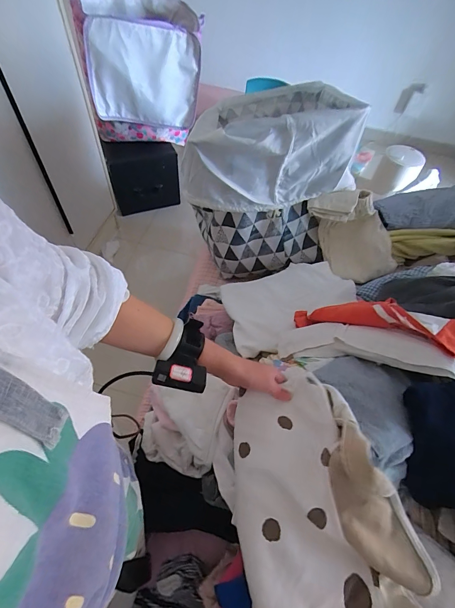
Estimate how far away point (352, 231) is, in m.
0.83
